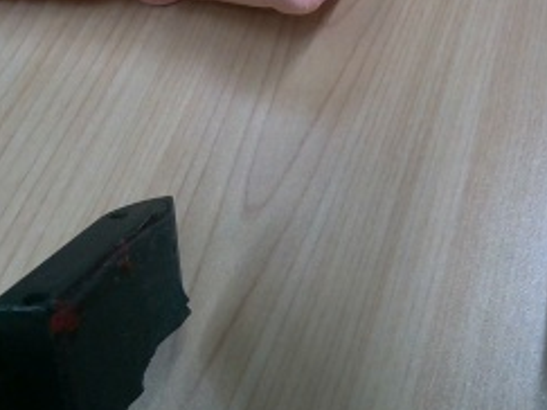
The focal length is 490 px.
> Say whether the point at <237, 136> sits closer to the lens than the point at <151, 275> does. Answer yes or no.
No
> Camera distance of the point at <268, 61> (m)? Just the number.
0.137
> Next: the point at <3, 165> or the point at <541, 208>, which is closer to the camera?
point at <541, 208>
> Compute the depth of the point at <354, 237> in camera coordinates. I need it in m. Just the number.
0.110
